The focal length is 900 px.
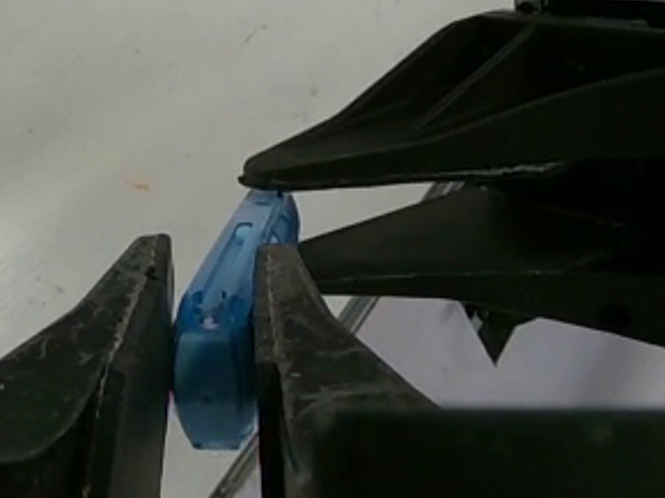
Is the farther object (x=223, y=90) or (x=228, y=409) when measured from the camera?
(x=223, y=90)

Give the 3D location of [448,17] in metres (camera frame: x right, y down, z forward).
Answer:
(0.077, -0.155, 0.599)

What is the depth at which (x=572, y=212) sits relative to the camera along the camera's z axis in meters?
0.22

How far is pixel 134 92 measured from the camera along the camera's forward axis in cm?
42.5

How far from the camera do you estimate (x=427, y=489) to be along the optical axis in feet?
0.11

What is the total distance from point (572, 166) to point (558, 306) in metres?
0.04

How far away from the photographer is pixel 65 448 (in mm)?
67

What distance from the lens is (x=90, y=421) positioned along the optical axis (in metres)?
0.08

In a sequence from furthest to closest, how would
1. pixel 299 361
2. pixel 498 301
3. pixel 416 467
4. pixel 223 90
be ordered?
pixel 223 90
pixel 498 301
pixel 299 361
pixel 416 467

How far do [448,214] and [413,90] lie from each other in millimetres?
32

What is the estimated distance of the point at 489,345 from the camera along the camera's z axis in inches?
24.61

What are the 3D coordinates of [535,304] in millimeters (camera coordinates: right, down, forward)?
(45, 12, 208)

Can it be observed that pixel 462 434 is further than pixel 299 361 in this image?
No

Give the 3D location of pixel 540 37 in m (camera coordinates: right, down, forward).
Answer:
(0.048, -0.050, 0.212)

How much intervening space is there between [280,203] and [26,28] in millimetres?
240

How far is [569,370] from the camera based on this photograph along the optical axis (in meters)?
0.70

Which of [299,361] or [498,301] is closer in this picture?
[299,361]

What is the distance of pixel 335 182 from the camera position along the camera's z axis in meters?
0.20

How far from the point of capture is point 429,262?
0.21 m

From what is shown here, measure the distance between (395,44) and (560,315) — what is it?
1.251ft

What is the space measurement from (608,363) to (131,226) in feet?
1.47

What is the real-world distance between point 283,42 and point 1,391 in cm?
42.9

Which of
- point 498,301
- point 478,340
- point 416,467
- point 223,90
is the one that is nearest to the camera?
point 416,467
